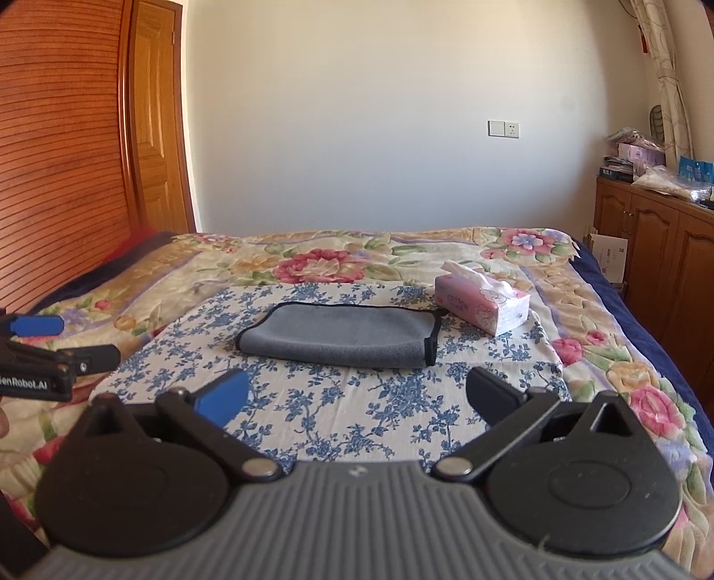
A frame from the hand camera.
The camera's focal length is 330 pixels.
how much behind the surface at [275, 515] is the surface at [405, 358]
(A) 0.6 feet
(B) 1.2 feet
B
What's the z-distance of the surface at [449, 103] from the camera?
(A) 1.7 feet
(B) 2.9 feet
(C) 4.8 feet
C
Does the surface at [569, 252] or the surface at [201, 198] sit farther from the camera?
(A) the surface at [569, 252]
(B) the surface at [201, 198]
B
How far is the surface at [174, 56] from where the picture was taken?
(A) 2.8 feet
(B) 4.9 feet
B
How far is the surface at [401, 28] from me, looking through this camera?
(A) 4.4 feet
(B) 2.7 feet
(C) 1.7 feet
A
